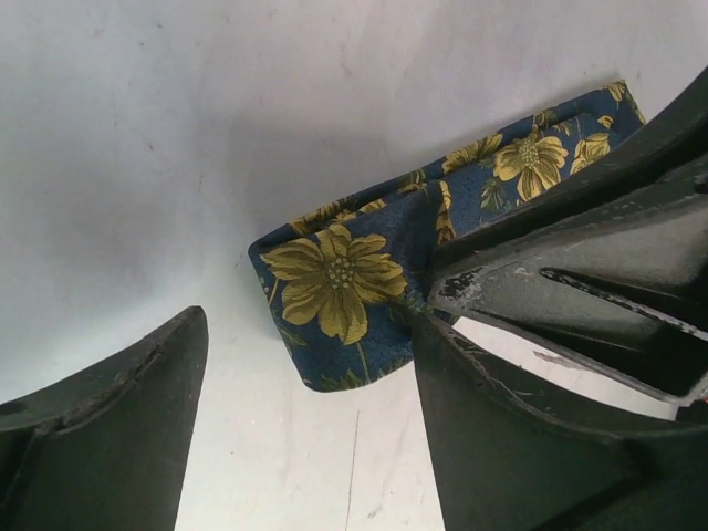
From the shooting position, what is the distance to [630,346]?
15.2 centimetres

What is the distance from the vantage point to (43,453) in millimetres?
57

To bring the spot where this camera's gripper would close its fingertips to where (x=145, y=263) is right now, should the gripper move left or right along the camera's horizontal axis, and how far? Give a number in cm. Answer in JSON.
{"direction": "left", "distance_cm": 5.3}

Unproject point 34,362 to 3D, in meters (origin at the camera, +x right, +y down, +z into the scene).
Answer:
(-0.097, 0.029, 0.136)

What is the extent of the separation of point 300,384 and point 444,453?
95mm

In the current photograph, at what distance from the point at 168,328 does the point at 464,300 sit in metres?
0.090

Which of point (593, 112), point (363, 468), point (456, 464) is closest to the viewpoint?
point (456, 464)

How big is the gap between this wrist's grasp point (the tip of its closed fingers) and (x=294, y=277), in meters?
0.015

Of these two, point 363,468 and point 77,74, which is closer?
point 77,74

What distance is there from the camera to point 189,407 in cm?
12.6

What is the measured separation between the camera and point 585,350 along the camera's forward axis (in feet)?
0.498

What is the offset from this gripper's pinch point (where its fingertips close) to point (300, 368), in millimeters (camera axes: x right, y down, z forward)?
(-2, 15, 4)

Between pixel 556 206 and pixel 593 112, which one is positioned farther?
pixel 593 112

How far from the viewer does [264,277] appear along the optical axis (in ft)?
0.488

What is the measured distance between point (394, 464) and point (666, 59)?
1.052ft

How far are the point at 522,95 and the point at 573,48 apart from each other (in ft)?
0.166

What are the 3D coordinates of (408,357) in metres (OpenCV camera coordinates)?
(0.017, 0.030, 0.157)

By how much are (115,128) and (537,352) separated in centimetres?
26.7

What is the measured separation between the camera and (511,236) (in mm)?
158

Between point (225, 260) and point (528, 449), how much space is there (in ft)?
0.405

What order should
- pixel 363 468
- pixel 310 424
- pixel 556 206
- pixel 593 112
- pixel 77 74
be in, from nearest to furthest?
pixel 77 74, pixel 556 206, pixel 310 424, pixel 363 468, pixel 593 112

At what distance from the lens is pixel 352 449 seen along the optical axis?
8.85 inches

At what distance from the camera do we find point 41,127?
0.414ft

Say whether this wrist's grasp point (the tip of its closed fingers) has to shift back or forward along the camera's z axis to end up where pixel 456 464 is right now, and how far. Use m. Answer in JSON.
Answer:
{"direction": "back", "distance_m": 0.043}

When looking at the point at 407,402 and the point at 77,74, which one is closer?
the point at 77,74

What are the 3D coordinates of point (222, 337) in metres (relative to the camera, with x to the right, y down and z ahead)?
(-0.049, 0.027, 0.173)

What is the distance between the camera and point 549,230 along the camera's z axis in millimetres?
142
